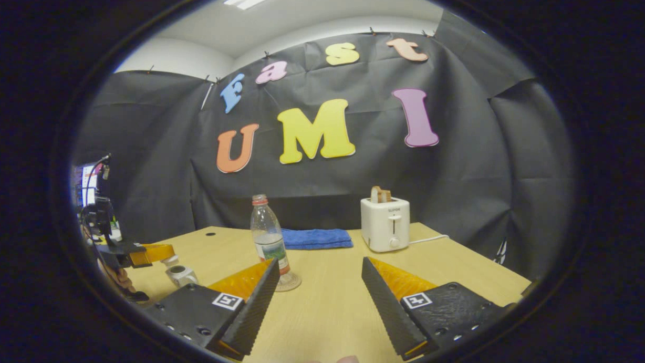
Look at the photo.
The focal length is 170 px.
<question>Which has the larger distance to the camera, the bottle at column 267, row 237 or the white toaster at column 385, row 224?</question>
<answer>Farther: the white toaster</answer>
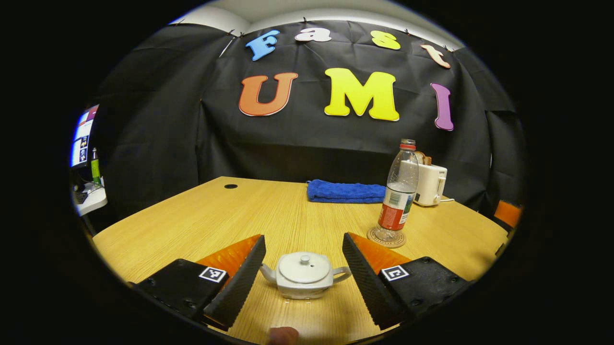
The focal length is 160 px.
<question>Which has the larger distance to the camera, the white teapot at column 304, row 277 or the round coaster at column 391, row 245?</question>
<answer>Farther: the round coaster</answer>
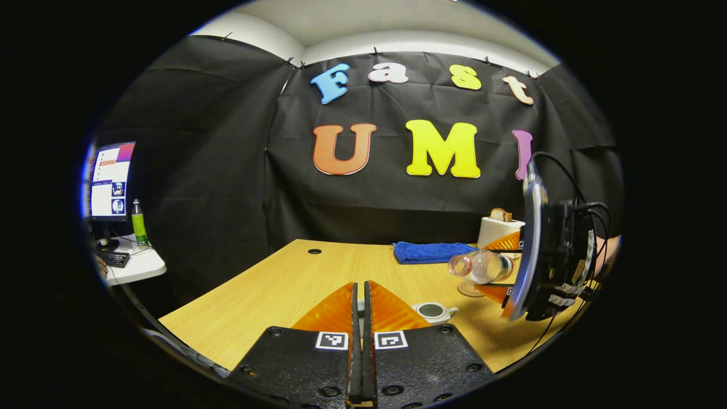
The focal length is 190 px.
<question>Which has the larger distance to the camera, the round coaster at column 470, row 289 or the white toaster at column 498, row 230?</question>
<answer>Farther: the white toaster</answer>
